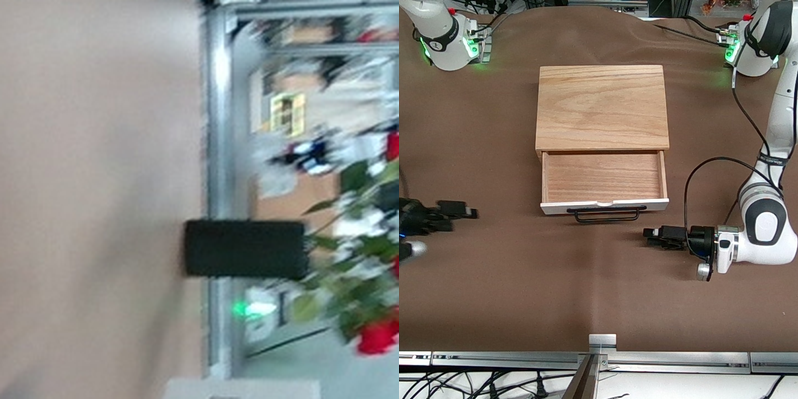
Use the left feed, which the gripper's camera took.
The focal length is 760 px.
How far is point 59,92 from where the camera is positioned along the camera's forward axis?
57.0cm

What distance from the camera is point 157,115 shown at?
39.49 inches

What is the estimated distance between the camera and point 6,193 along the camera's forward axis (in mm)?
460

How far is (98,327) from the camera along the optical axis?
684 millimetres

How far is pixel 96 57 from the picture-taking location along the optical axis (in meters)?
0.681

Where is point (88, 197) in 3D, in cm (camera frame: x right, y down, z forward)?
(-9.7, -0.1, 65.4)

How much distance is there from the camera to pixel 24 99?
490mm

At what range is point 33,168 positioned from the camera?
0.511 meters

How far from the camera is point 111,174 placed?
2.434ft

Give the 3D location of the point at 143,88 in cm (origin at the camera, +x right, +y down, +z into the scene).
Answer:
(-6.9, -13.1, 90.8)

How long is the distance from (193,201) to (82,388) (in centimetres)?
76.3

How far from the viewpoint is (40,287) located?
518mm

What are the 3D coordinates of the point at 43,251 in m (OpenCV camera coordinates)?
(-0.111, 0.037, 0.528)
